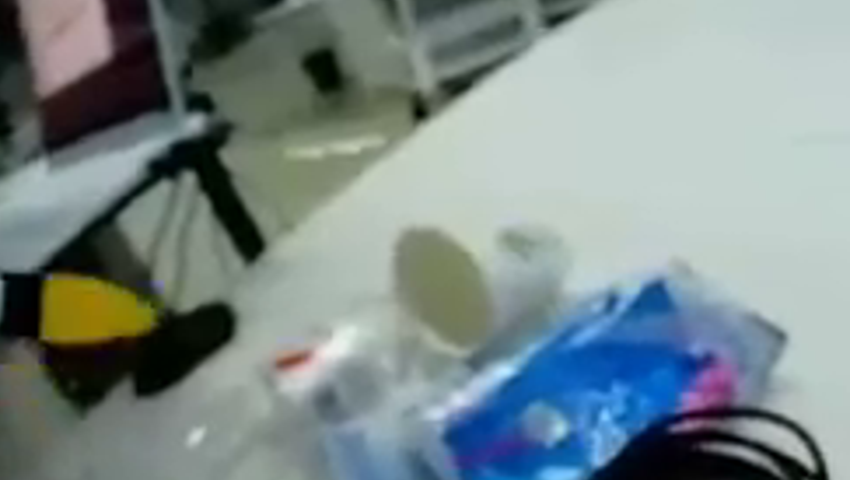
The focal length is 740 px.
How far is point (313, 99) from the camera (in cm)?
416.6
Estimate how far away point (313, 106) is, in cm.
417.2
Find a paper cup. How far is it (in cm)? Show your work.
Location: (459, 292)
Endpoints: (397, 292), (561, 287)
Size in pixels = √((561 − 397)² + (292 − 287)²) = 164 px
Physical size ≈ 9.1 cm
Depth = focal length × physical size / size in pixels = 740 × 9.1 / 164 = 41.1 cm
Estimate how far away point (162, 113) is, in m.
0.551
